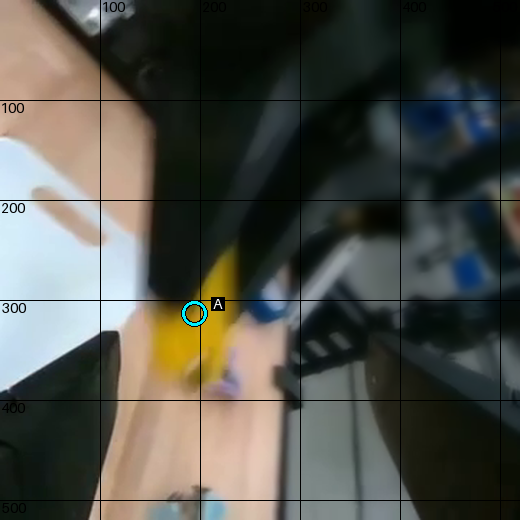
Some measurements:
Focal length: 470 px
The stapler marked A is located 1.3 cm from the end effector's fingertips.
